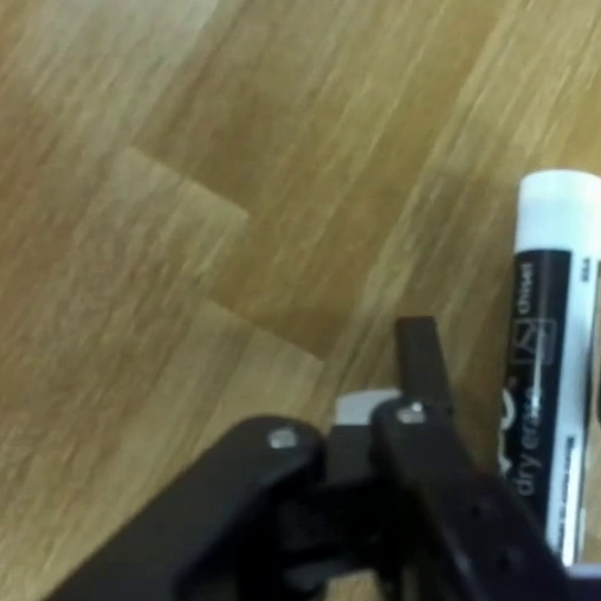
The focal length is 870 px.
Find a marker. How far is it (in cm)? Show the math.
Position in the image: (564, 195)
Endpoints: (506, 362), (591, 369)
Size in the image = sqrt((591 - 506)^2 + (369 - 362)^2) = 85 px
Physical size: about 1.6 cm
Depth = focal length * physical size / size in the image = 870 * 1.6 / 85 = 16.4 cm
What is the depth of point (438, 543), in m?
0.09
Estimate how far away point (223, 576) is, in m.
0.10
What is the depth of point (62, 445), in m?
0.15
